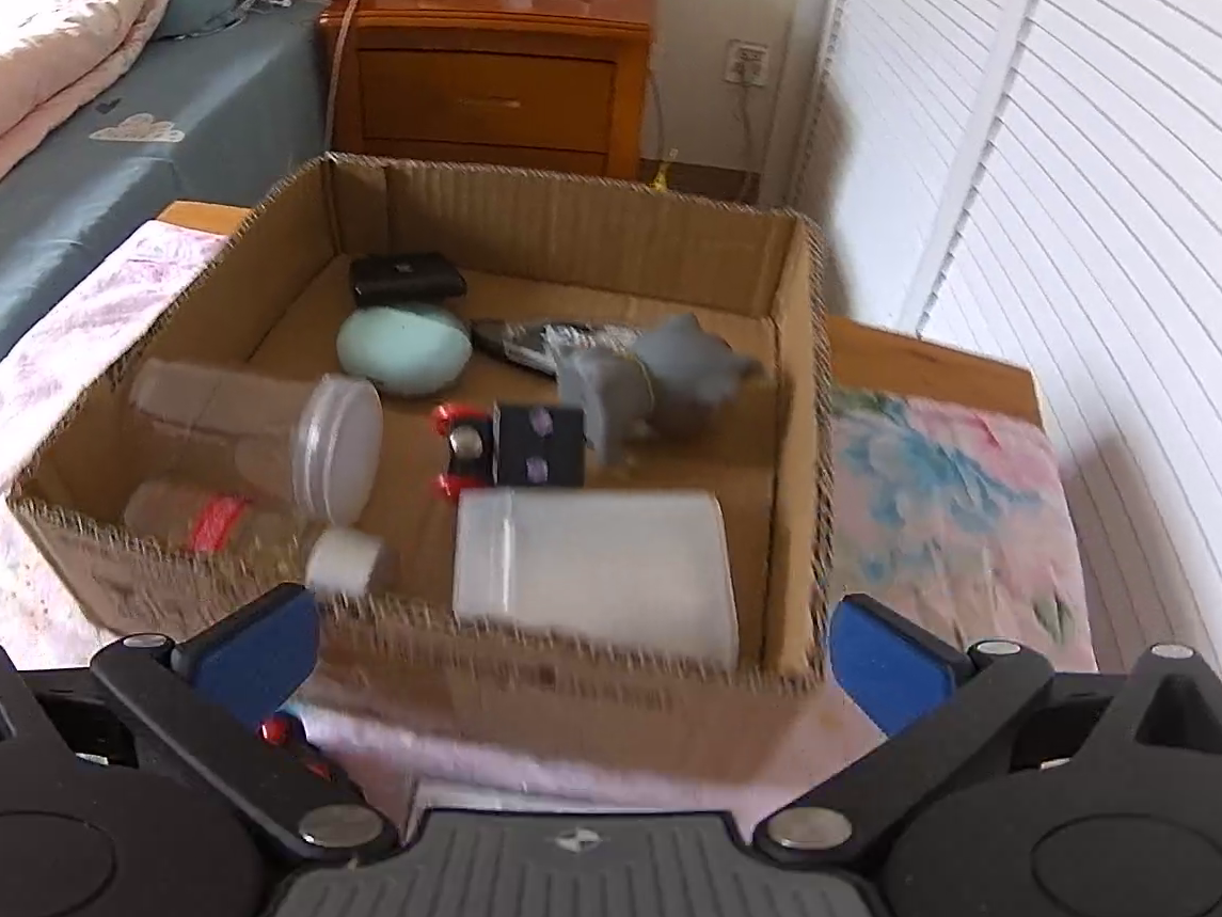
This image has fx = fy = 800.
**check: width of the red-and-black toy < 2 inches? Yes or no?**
yes

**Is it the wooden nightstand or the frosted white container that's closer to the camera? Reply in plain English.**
The frosted white container is closest.

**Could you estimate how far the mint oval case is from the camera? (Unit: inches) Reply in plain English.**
It's about 13.0 inches away.

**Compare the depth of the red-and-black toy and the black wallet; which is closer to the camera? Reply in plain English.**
The red-and-black toy is closest.

